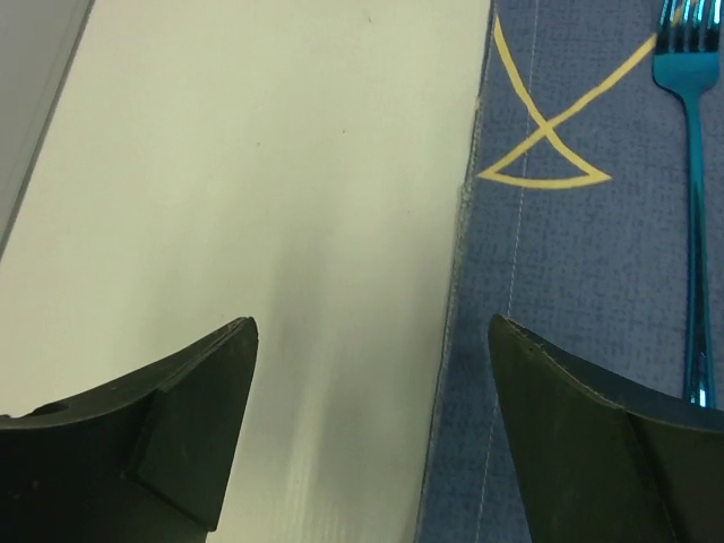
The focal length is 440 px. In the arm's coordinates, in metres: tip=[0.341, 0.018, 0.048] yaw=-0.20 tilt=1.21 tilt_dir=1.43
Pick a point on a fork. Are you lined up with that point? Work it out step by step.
Fork: at (687, 34)
Spot straight below the gripper: (385, 344)
Error right in the image ≈ 0.131 m
Error up in the image ≈ 0.123 m
Image right, in the arm's axes = (cos(yaw), sin(yaw)) = (cos(-0.20), sin(-0.20)) = (0.980, -0.199)
Image up, in the arm's axes = (-sin(yaw), cos(yaw)) = (0.199, 0.980)
Move = error right × image right + error up × image up = 0.131 × (0.980, -0.199) + 0.123 × (0.199, 0.980) = (0.153, 0.094) m
Target = tip + move = (0.341, 0.018) + (0.153, 0.094) = (0.494, 0.112) m
Distance to move = √(0.153² + 0.094²) = 0.180 m
Lined up (within 0.02 m)? 0.180 ≥ 0.02, so no
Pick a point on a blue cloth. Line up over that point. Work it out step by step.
Blue cloth: at (571, 248)
Spot straight below the gripper: (385, 344)
Error right in the image ≈ 0.075 m
Error up in the image ≈ 0.034 m
Image right, in the arm's axes = (cos(yaw), sin(yaw)) = (cos(-0.20), sin(-0.20)) = (0.980, -0.199)
Image up, in the arm's axes = (-sin(yaw), cos(yaw)) = (0.199, 0.980)
Move = error right × image right + error up × image up = 0.075 × (0.980, -0.199) + 0.034 × (0.199, 0.980) = (0.080, 0.018) m
Target = tip + move = (0.341, 0.018) + (0.080, 0.018) = (0.421, 0.036) m
Distance to move = √(0.080² + 0.018²) = 0.082 m
Lined up before moving (within 0.02 m)? 0.082 ≥ 0.02, so no
